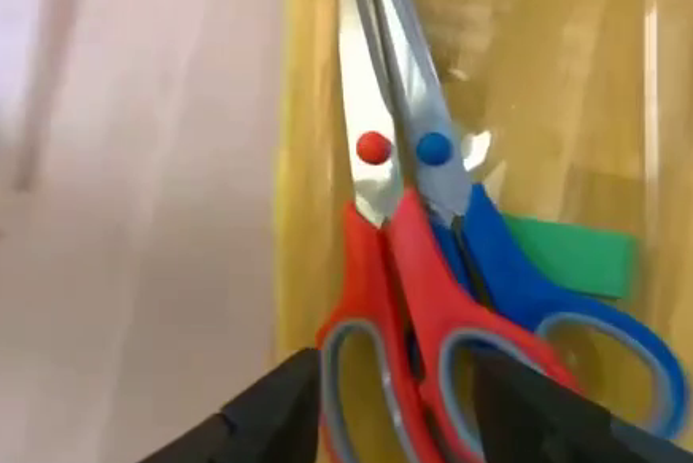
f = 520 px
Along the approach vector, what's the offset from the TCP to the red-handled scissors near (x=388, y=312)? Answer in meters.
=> 0.023 meters
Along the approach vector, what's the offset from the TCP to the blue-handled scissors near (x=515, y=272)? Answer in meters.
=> 0.030 meters
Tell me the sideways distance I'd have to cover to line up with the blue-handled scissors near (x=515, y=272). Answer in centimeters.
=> right: 3.0 centimeters
